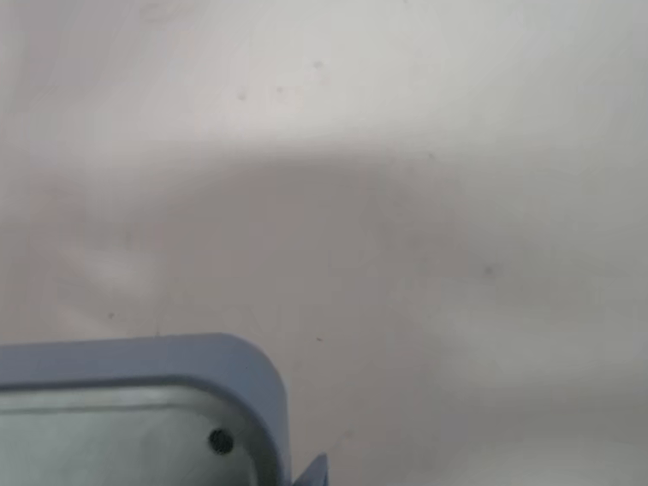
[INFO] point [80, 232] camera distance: 0.222 m
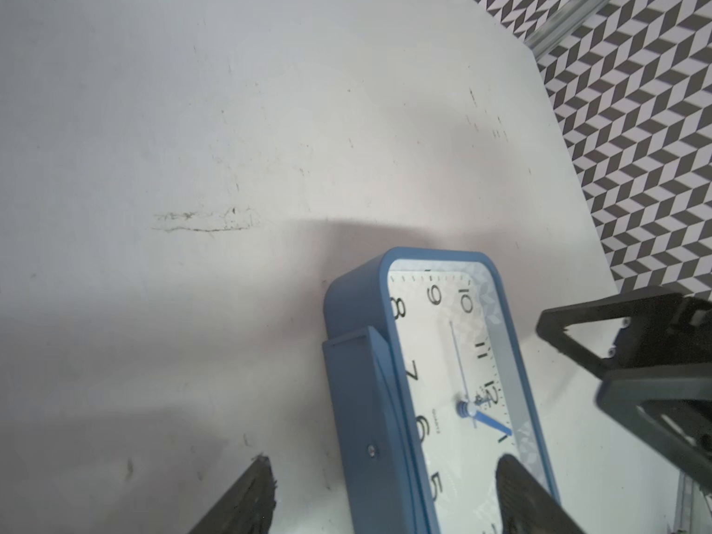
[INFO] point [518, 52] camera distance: 0.581 m
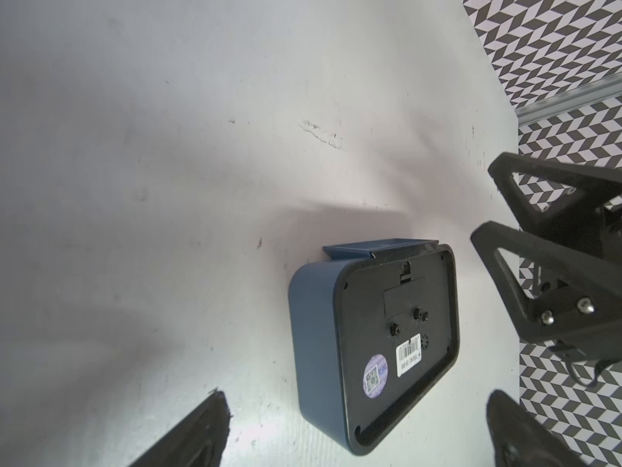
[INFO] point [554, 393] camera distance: 0.564 m
